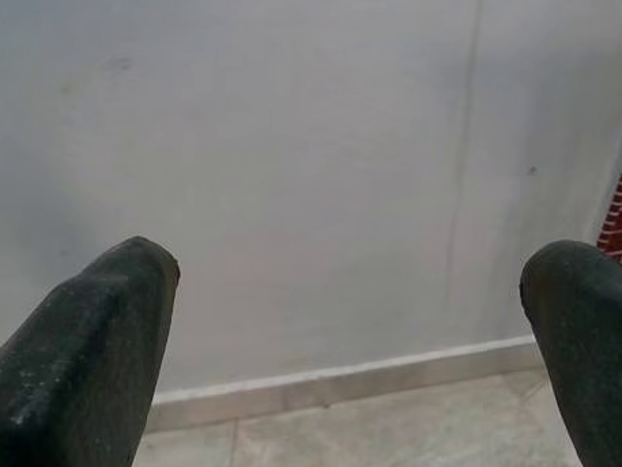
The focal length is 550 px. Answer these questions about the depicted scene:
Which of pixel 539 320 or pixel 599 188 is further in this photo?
pixel 599 188

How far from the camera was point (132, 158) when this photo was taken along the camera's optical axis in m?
0.781

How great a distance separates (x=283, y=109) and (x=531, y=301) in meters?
0.710

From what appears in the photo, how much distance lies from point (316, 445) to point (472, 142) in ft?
1.997

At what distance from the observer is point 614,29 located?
808 mm

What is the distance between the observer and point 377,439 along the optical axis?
1032 millimetres

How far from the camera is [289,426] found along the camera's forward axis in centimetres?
105.7

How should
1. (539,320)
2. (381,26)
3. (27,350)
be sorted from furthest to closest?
(381,26), (539,320), (27,350)

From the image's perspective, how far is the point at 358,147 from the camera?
0.827 m

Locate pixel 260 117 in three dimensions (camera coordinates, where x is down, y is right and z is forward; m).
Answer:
(-0.163, -0.071, 0.782)

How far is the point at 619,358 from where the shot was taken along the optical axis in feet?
0.237

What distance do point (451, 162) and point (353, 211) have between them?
0.171 m

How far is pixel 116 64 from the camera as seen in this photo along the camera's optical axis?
70.8 centimetres

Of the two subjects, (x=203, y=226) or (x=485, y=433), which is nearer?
(x=203, y=226)

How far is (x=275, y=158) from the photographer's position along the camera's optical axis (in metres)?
0.813

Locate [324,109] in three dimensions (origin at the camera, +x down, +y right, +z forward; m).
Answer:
(-0.177, 0.019, 0.792)

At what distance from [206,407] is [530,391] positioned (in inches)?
25.29

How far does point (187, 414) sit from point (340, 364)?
0.996 feet

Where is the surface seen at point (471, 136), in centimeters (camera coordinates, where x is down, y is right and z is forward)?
(-14.9, 24.6, 85.0)

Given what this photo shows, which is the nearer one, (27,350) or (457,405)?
(27,350)

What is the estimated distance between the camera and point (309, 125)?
2.621 ft

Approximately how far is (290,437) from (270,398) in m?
0.082

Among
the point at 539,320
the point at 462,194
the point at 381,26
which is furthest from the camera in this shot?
the point at 462,194
